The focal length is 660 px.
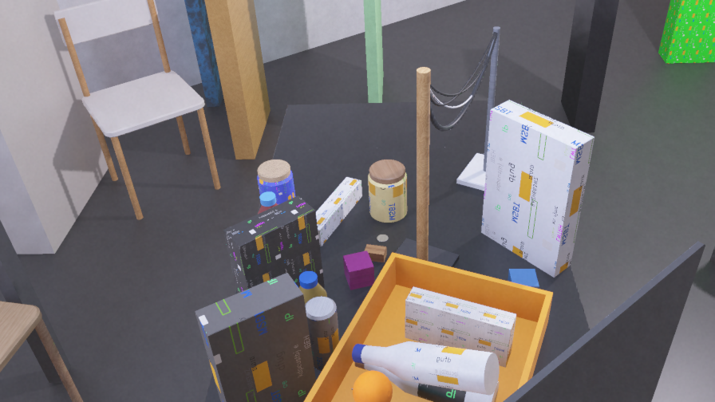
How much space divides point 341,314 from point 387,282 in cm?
10.4

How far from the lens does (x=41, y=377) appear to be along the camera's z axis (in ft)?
7.490

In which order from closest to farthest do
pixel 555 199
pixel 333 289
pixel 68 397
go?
pixel 555 199 < pixel 333 289 < pixel 68 397

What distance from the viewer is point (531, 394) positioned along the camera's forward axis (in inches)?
21.35

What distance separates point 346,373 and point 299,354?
0.137 metres

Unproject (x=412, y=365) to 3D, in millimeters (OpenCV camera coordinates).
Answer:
(83, 247, 990)

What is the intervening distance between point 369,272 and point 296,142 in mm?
577

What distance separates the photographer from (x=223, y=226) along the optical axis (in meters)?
2.898

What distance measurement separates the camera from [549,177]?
117.9cm

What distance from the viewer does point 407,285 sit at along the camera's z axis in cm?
127.4

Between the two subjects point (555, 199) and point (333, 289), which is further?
point (333, 289)

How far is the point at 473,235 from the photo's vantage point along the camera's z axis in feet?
4.578

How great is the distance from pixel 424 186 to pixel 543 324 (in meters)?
0.316

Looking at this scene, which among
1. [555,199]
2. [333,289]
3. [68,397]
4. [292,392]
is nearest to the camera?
[292,392]

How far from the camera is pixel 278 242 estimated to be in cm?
116.0

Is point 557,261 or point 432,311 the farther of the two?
point 557,261

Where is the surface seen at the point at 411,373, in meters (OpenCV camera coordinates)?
(0.081, 0.260, 0.994)

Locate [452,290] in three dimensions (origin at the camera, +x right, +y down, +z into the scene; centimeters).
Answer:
(17.6, 16.7, 123.3)

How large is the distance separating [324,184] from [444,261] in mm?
394

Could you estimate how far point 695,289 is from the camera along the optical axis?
2.449 meters

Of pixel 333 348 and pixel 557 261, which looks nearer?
pixel 333 348

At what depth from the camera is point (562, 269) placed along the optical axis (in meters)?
1.291

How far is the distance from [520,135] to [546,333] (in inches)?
14.00
